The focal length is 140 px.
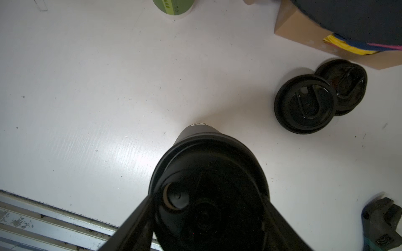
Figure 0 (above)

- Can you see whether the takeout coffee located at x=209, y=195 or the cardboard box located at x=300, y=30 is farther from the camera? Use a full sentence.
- Between the takeout coffee located at x=209, y=195 and the cardboard box located at x=300, y=30, the more distant from the lens is the cardboard box.
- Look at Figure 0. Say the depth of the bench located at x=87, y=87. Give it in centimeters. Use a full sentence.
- The camera is separated from the bench located at x=87, y=87 by 21.3 cm.
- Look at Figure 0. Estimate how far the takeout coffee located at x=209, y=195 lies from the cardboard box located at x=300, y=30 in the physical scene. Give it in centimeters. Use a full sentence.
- The Euclidean distance from the cardboard box located at x=300, y=30 to the takeout coffee located at x=209, y=195 measures 24.8 cm.
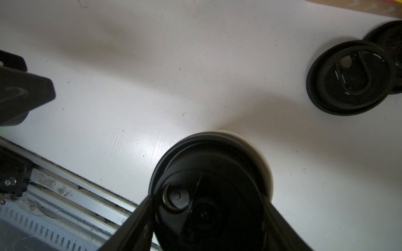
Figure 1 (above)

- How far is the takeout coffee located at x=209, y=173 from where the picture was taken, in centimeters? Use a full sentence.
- In this image, the depth of the takeout coffee located at x=209, y=173 is roughly 8.3 cm.
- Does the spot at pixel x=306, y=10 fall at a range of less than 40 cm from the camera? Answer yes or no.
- yes
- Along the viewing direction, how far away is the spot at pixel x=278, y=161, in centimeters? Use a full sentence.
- In camera coordinates, the spot at pixel x=278, y=161 has a depth of 21.2 cm.
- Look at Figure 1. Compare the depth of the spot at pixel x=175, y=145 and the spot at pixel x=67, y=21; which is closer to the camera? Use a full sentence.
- Weighing the spot at pixel x=175, y=145 against the spot at pixel x=67, y=21 for camera distance, the nearer is the spot at pixel x=175, y=145.
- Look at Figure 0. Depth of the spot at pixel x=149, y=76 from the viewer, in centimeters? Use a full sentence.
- The camera sees the spot at pixel x=149, y=76 at a depth of 21.9 cm.
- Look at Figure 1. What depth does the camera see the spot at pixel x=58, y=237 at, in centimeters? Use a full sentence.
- The camera is separated from the spot at pixel x=58, y=237 by 24.7 cm.
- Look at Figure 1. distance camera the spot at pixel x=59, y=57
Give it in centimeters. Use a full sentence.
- The range from the camera to the spot at pixel x=59, y=57 is 24.3 cm.
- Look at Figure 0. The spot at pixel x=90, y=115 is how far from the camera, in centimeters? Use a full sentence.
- The camera sees the spot at pixel x=90, y=115 at a depth of 21.5 cm.
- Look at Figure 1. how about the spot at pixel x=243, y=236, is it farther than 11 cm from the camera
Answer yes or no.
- no
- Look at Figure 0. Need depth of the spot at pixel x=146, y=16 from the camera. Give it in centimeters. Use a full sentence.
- The estimated depth of the spot at pixel x=146, y=16 from the camera is 21.4 cm.
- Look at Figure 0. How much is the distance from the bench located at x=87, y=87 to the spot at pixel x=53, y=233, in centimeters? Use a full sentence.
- The direct distance between the bench located at x=87, y=87 and the spot at pixel x=53, y=233 works out to 21.8 cm.
